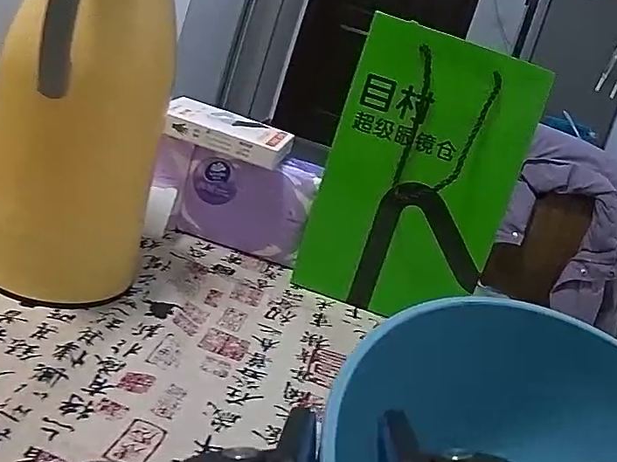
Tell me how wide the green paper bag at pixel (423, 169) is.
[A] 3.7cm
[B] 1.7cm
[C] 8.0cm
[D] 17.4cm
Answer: D
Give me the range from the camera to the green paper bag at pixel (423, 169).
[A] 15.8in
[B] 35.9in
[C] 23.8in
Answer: C
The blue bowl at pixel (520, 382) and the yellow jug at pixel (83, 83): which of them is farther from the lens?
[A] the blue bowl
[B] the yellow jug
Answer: B
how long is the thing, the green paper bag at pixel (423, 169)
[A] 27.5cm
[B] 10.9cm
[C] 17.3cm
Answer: A
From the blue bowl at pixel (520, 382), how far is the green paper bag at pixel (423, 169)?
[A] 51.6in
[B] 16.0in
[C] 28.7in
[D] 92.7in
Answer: B
